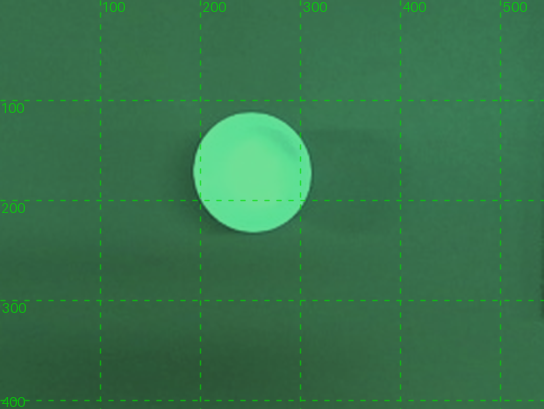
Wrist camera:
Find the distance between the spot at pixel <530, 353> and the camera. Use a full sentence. The camera is separated from the spot at pixel <530, 353> by 0.586 meters.
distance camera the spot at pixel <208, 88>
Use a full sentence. The camera sees the spot at pixel <208, 88> at a depth of 0.602 meters.
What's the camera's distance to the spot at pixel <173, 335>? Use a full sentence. The spot at pixel <173, 335> sits 0.613 meters from the camera.
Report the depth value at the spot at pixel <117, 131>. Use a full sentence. Relative to the camera, the spot at pixel <117, 131> sits at a depth of 0.610 meters.
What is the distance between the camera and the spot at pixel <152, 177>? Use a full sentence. The camera's distance to the spot at pixel <152, 177> comes out to 0.609 meters.
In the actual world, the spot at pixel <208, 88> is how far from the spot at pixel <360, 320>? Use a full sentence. The actual distance between the spot at pixel <208, 88> and the spot at pixel <360, 320> is close to 0.207 meters.
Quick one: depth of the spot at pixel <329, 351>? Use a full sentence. The z-distance from the camera to the spot at pixel <329, 351> is 0.602 meters.
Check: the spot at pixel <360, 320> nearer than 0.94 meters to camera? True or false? true
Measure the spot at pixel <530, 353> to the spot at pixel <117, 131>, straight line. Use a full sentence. Going straight from the spot at pixel <530, 353> to the spot at pixel <117, 131> covers 0.350 meters.
